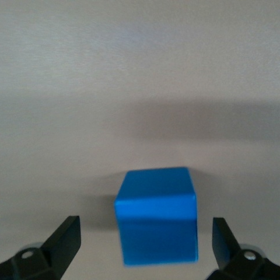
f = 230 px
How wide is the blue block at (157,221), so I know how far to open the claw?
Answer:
Roughly 4.9 centimetres.
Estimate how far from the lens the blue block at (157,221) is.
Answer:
Roughly 13.8 centimetres.
